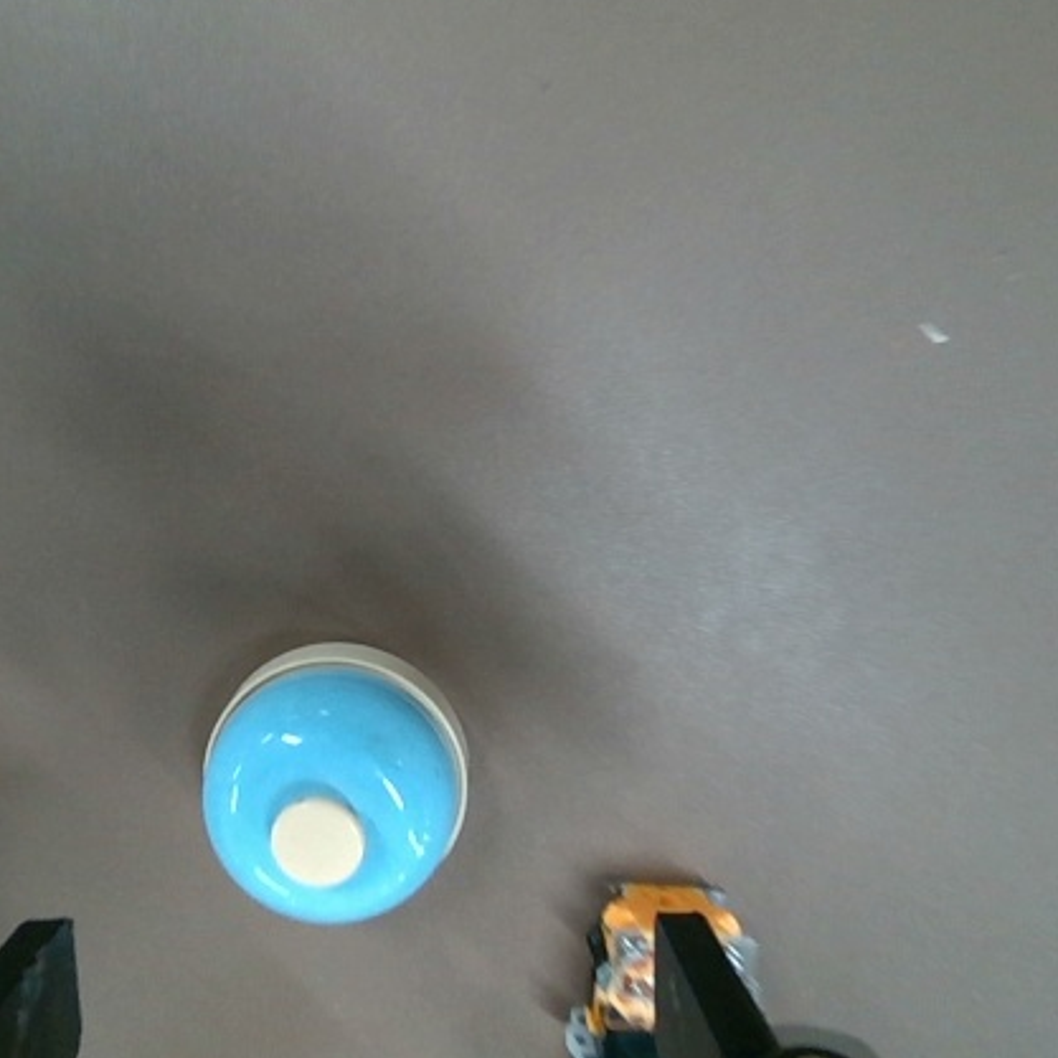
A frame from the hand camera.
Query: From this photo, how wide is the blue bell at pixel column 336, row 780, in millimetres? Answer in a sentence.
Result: The blue bell at pixel column 336, row 780 has a width of 59mm.
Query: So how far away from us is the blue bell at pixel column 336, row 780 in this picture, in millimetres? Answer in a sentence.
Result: In camera coordinates, the blue bell at pixel column 336, row 780 has a depth of 206mm.
